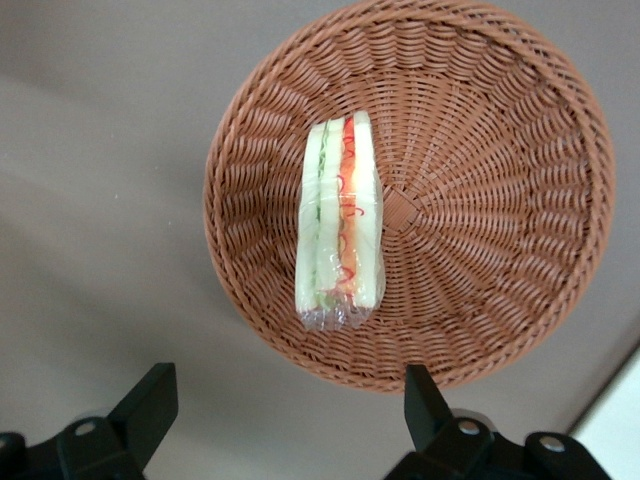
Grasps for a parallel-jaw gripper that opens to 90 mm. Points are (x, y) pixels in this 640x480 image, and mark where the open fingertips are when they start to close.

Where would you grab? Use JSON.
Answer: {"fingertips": [[289, 258], [389, 257]]}

